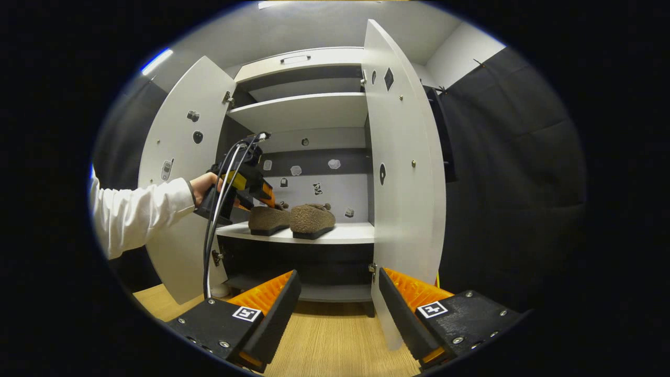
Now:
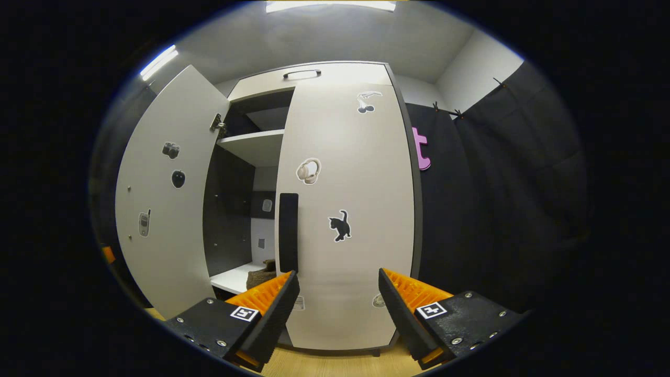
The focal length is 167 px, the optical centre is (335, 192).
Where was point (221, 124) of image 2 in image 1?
[230, 99]
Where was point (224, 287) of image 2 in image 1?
[229, 233]
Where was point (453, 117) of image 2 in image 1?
[438, 93]
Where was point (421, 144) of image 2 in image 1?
hidden
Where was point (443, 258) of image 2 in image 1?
hidden
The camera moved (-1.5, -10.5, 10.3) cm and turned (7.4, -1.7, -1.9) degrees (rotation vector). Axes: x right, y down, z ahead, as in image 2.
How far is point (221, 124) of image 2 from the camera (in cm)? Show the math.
Match in image 1: (230, 99)
Lens distortion: too large to triangulate
Depth by eye ≈ 35.6 cm
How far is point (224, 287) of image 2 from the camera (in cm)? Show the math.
Match in image 1: (229, 233)
Lens distortion: too large to triangulate
Depth by eye ≈ 29.5 cm
